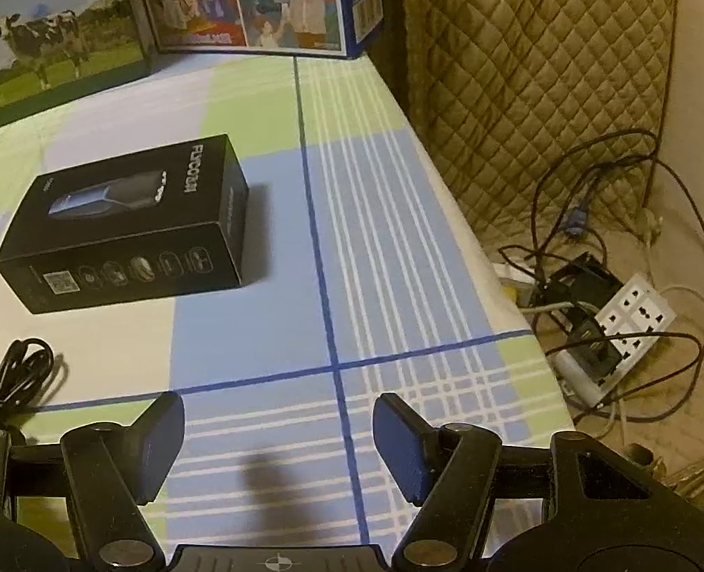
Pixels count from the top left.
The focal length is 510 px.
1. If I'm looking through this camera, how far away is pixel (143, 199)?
Around 24.0 cm.
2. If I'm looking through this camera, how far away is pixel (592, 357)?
Around 50.2 cm.
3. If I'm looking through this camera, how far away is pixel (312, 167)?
Around 32.0 cm.
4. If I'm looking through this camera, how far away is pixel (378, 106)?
Around 36.8 cm.
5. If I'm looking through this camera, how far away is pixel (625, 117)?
Around 61.7 cm.
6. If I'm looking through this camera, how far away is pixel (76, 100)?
Around 43.2 cm.
